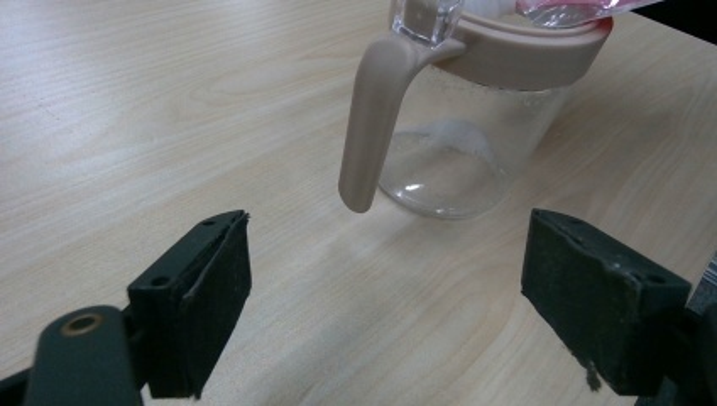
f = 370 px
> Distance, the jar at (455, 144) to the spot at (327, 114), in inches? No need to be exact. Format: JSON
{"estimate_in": 4}
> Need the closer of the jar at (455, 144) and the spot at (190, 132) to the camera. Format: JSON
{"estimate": "jar at (455, 144)"}
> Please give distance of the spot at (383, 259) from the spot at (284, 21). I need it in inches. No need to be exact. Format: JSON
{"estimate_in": 9}
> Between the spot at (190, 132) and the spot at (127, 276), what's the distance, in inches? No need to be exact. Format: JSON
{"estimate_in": 4}
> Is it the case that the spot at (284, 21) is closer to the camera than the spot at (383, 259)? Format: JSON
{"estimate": false}
